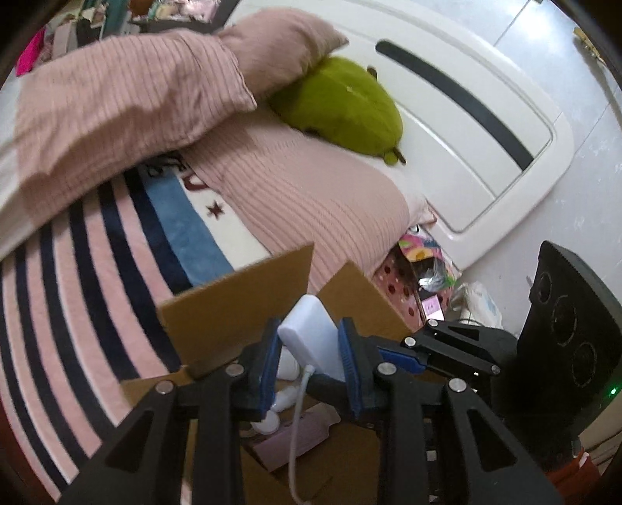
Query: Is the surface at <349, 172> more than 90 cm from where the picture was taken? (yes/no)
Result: no
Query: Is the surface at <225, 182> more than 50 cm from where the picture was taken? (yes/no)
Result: no
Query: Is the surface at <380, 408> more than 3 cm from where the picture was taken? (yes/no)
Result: yes
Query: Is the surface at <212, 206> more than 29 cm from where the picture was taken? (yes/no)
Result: yes
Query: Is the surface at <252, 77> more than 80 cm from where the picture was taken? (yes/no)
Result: no
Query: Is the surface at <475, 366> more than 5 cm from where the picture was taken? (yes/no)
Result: yes
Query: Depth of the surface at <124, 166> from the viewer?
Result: 28.0 cm or so.
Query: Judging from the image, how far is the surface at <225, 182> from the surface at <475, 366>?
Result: My estimate is 42.8 cm.
